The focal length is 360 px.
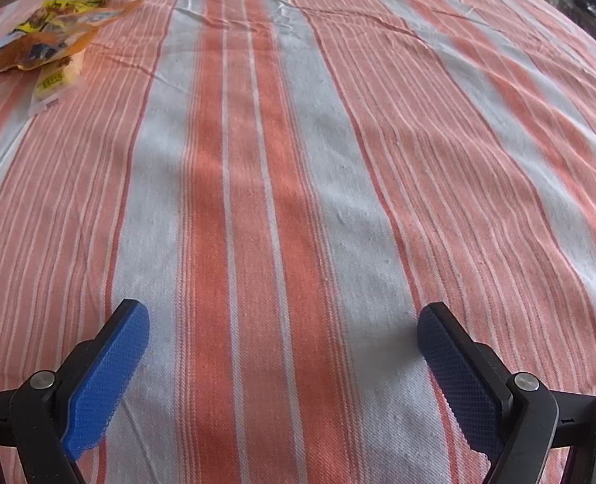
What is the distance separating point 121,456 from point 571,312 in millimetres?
170

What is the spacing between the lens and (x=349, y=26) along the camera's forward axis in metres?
0.224

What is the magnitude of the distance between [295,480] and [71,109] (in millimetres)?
213

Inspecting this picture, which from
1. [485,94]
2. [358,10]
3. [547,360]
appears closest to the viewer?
[547,360]

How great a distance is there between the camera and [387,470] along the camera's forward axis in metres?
0.089

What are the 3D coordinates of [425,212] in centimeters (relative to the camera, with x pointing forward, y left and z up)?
(13.9, -5.1, 1.1)

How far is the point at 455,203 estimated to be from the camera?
5.57 inches

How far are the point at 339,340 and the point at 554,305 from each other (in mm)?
90

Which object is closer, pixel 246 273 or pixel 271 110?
pixel 246 273

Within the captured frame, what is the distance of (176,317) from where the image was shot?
0.113 m

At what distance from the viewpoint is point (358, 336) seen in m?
0.112

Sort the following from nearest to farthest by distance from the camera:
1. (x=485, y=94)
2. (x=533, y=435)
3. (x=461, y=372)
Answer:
(x=533, y=435) < (x=461, y=372) < (x=485, y=94)

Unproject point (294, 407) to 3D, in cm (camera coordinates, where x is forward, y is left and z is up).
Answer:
(10.0, 0.1, -5.0)

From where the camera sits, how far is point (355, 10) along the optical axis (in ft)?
0.796

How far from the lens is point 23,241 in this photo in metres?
0.124

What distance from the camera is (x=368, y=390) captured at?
103mm

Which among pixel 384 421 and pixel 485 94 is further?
pixel 485 94

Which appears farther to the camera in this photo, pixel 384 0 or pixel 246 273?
pixel 384 0

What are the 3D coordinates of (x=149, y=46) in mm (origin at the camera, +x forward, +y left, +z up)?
(206, 102, 133)

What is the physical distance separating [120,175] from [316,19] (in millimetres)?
185

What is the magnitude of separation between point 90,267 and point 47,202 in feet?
0.155

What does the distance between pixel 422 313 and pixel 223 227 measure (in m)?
0.077

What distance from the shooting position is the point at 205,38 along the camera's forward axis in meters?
0.210
